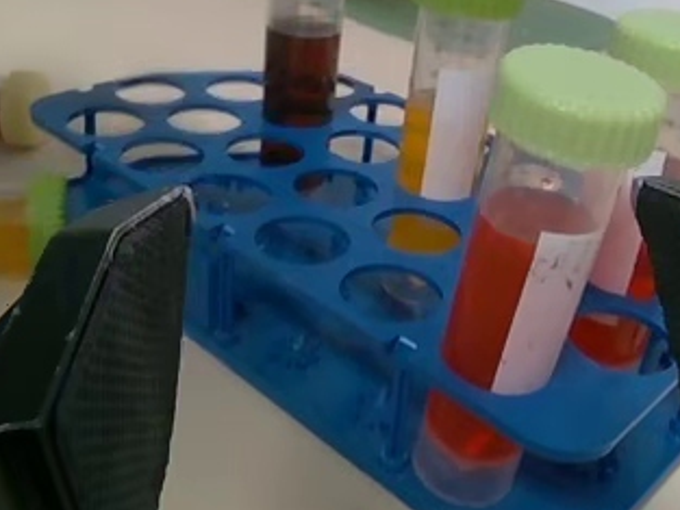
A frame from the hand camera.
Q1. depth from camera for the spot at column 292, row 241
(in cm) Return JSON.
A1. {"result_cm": 25.4}

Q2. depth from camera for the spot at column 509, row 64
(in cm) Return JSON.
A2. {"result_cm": 16.7}

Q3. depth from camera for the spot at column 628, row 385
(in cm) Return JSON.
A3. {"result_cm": 19.8}

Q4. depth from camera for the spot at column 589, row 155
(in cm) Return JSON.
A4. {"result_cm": 15.8}

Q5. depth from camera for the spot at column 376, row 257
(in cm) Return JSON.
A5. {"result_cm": 23.9}

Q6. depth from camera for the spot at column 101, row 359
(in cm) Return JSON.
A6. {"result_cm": 7.1}

